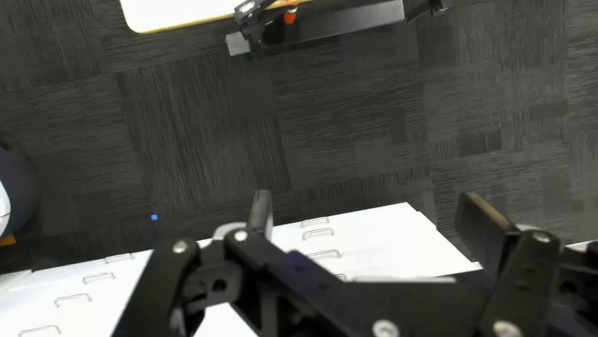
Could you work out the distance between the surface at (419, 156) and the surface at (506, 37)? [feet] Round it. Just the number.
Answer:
2
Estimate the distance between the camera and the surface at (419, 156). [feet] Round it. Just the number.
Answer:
5
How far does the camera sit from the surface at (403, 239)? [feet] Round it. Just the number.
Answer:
4
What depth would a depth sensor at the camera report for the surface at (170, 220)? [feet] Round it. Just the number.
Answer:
5
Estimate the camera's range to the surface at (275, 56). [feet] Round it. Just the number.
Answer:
5
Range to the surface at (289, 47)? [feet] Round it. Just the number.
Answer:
5
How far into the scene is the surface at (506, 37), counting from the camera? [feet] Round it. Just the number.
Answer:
5
